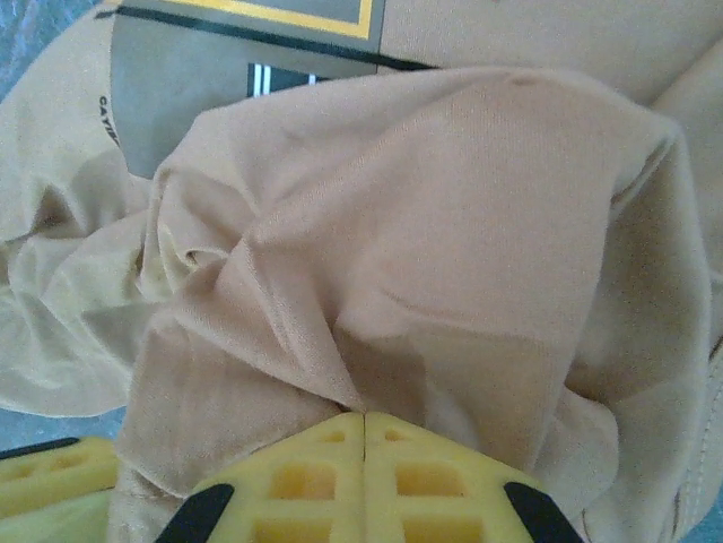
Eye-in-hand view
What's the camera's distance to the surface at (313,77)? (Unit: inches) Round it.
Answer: Close to 5 inches.
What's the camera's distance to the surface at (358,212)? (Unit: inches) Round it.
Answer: Close to 4 inches.
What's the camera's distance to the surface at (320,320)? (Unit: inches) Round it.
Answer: Close to 4 inches.
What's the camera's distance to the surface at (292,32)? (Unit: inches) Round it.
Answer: Close to 4 inches.
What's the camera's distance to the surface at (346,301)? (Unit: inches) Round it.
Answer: Close to 4 inches.
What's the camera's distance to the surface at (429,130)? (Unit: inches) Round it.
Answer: Close to 4 inches.
